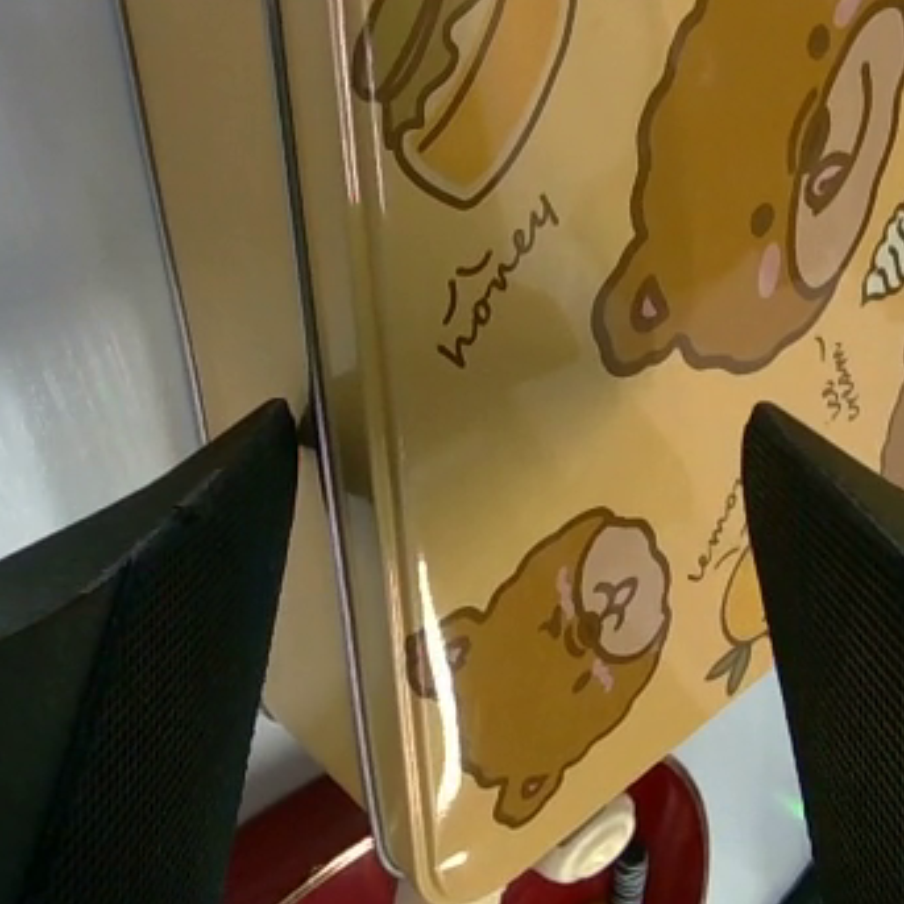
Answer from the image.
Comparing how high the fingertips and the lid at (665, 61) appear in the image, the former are lower.
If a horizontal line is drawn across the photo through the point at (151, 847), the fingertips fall above it.
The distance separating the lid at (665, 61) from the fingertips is 55 mm.
